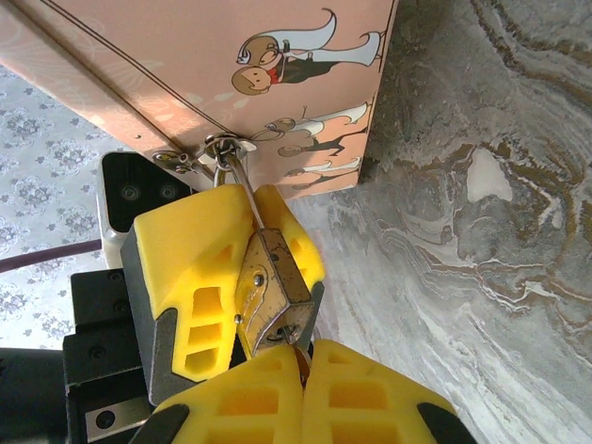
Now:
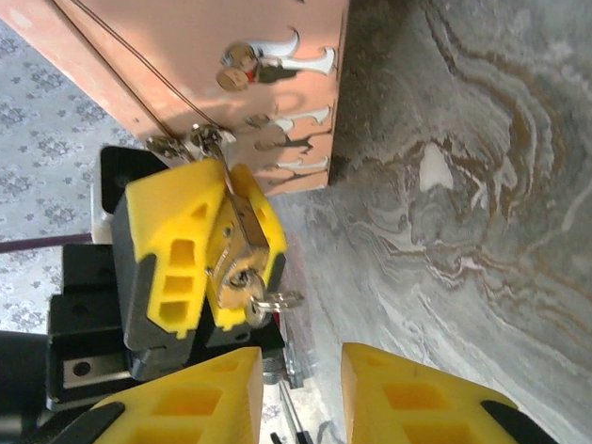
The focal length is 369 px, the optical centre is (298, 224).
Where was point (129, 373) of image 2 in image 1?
hidden
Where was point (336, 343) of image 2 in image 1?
[369, 351]
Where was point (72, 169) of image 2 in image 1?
[89, 177]
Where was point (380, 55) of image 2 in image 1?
[412, 47]
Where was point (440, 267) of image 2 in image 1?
[496, 289]
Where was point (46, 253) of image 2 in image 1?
[70, 262]
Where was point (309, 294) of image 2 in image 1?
[336, 297]
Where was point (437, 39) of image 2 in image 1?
[486, 26]
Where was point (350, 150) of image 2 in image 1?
[378, 150]
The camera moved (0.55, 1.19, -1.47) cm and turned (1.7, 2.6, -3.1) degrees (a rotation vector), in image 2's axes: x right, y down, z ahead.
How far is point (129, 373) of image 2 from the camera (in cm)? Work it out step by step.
Match in image 1: hidden, so can't triangulate
Depth ~ 15.0 cm
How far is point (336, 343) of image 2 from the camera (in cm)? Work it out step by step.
Match in image 1: (369, 351)
Lens distortion: small
Without the rotation = (369, 351) rotated by (-1.7, -2.6, 3.1) degrees = (345, 366)
Parallax in y = 366 - 343 = 23 px
Pixels from centre = 366 - 224 = 142 px
Depth = (focal length * move down - pixels from centre * move ahead) / parallax = (369 * 1.19 - 142 * (-1.47)) / 23 = (439.11 - (-208.74)) / 23 = 647.85 / 23 = 28.2 cm
